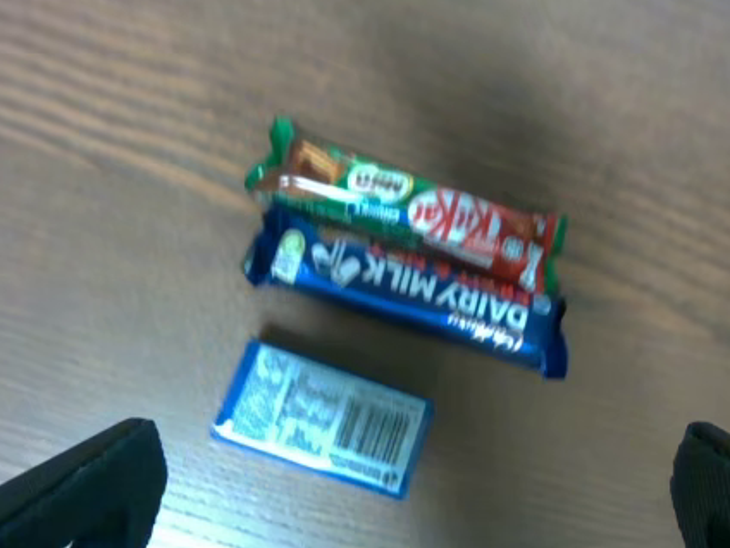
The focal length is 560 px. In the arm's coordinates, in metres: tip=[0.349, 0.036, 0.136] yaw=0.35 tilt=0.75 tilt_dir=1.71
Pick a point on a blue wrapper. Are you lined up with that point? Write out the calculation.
Blue wrapper: pixel (396, 285)
Spot straight below the gripper: (347, 428)
Offset right in the image ~ 0.018 m
Offset up in the image ~ 0.057 m
Image right, in the arm's axes = (cos(yaw), sin(yaw)) = (cos(0.35), sin(0.35)) = (0.939, 0.343)
Image up, in the arm's axes = (-sin(yaw), cos(yaw)) = (-0.343, 0.939)
Move = offset right * image right + offset up * image up = 0.018 * (0.939, 0.343) + 0.057 * (-0.343, 0.939) = (-0.003, 0.060) m
Target = tip + move = (0.349, 0.036) + (-0.003, 0.060) = (0.346, 0.096) m
Distance to move = sqrt((-0.003)**2 + 0.060**2) = 0.060 m
Lined up (within 0.02 m)? 0.060 >= 0.02, so no
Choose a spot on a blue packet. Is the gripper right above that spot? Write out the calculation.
Blue packet: pixel (303, 414)
Spot straight below the gripper: (347, 428)
Offset right in the image ~ -0.016 m
Offset up in the image ~ 0.005 m
Image right, in the arm's axes = (cos(yaw), sin(yaw)) = (cos(0.35), sin(0.35)) = (0.939, 0.343)
Image up, in the arm's axes = (-sin(yaw), cos(yaw)) = (-0.343, 0.939)
Move = offset right * image right + offset up * image up = -0.016 * (0.939, 0.343) + 0.005 * (-0.343, 0.939) = (-0.017, -0.001) m
Target = tip + move = (0.349, 0.036) + (-0.017, -0.001) = (0.332, 0.035) m
Distance to move = sqrt((-0.017)**2 + (-0.001)**2) = 0.017 m
Lined up (within 0.02 m)? 0.017 < 0.02, so yes
